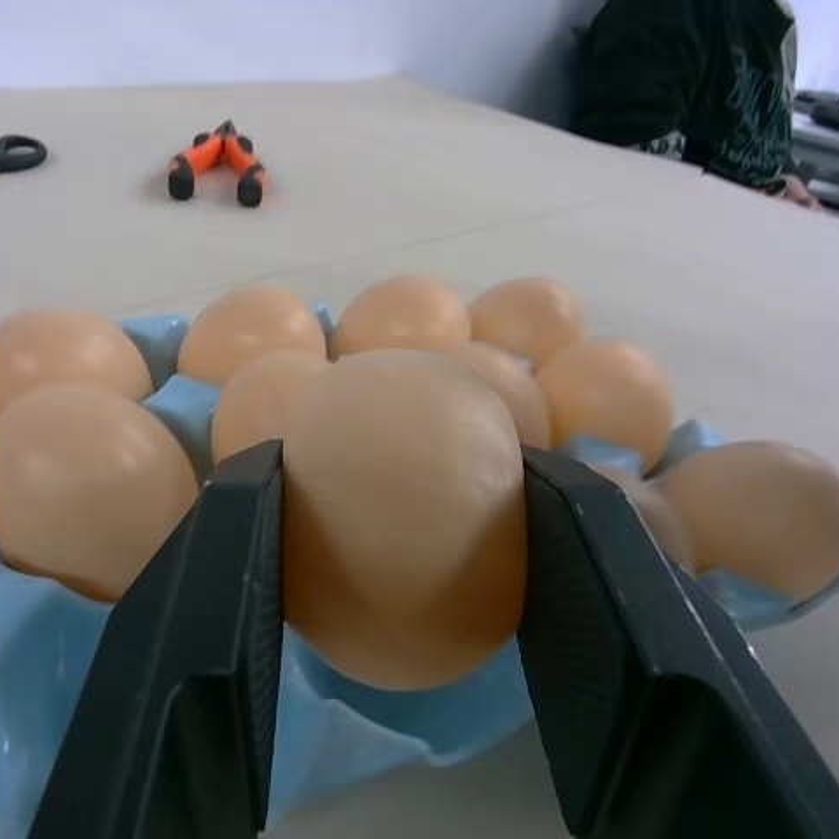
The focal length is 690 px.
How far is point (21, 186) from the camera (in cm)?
38.1
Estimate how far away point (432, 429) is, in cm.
8.5
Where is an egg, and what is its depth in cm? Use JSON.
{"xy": [406, 558], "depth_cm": 8.2}
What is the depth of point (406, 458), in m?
0.08
